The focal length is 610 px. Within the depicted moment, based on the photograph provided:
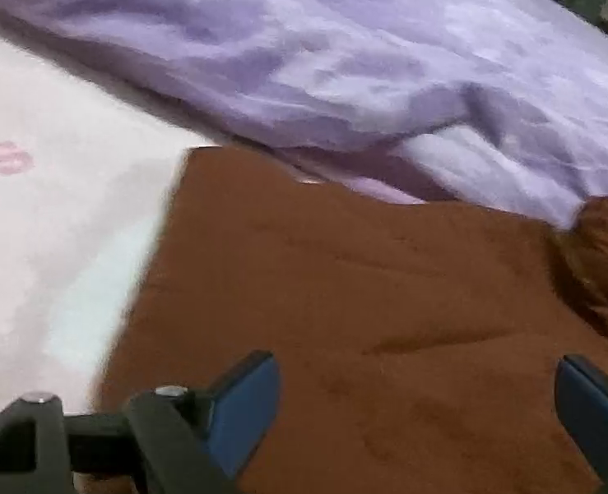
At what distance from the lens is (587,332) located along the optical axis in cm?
33.5

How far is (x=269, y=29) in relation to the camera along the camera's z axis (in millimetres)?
388

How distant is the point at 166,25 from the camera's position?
35.9 centimetres

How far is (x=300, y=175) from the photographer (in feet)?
1.291

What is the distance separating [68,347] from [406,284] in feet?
0.520

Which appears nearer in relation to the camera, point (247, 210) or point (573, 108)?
point (247, 210)

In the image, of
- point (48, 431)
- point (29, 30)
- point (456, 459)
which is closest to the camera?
point (48, 431)

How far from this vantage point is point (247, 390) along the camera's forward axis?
0.124 metres

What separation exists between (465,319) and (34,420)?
0.235m

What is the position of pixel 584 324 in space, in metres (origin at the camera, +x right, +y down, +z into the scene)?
(0.165, 0.048, 0.338)

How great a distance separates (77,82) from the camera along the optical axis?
0.350 m

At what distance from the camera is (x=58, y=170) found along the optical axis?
290 millimetres

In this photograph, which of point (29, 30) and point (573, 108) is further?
point (573, 108)

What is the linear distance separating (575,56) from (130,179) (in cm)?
53.7

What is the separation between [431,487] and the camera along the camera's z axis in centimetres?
21.4

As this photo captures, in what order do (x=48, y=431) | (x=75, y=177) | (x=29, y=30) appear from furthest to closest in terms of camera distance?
(x=29, y=30) > (x=75, y=177) > (x=48, y=431)

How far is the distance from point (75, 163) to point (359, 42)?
22.7 cm

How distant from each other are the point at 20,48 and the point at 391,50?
26.2cm

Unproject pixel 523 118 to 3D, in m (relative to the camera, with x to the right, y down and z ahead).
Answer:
(0.165, -0.098, 0.438)

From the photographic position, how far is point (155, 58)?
351mm

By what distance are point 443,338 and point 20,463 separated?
22.2 centimetres

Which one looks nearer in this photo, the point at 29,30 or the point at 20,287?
the point at 20,287

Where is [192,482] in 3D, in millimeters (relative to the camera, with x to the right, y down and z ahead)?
(-15, 30, 75)
